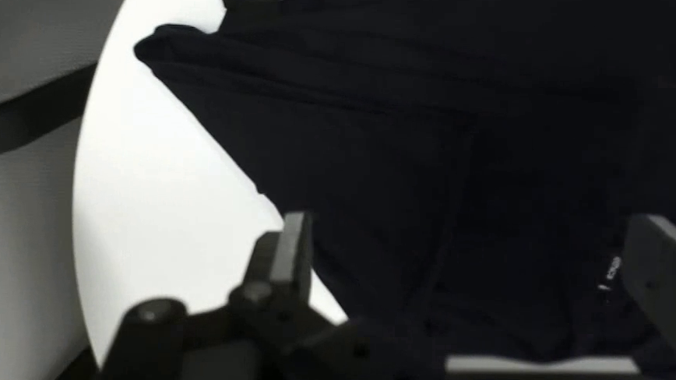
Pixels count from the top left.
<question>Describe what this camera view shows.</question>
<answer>A large piece of dark fabric, possibly a garment, is spread over a bright white surface with a curved edge. Parts of a dark gripper show along the bottom and right of the view. The area to the left of the white surface is grey and dim.</answer>
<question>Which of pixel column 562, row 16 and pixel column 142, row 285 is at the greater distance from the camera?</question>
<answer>Probably pixel column 142, row 285.</answer>
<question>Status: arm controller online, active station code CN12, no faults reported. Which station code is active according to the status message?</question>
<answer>CN12</answer>
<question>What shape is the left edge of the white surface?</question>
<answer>A smooth outward curve</answer>
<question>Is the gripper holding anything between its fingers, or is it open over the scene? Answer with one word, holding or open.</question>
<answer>Open</answer>
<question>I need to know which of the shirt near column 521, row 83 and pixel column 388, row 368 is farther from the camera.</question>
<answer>The shirt near column 521, row 83 sits farther back.</answer>
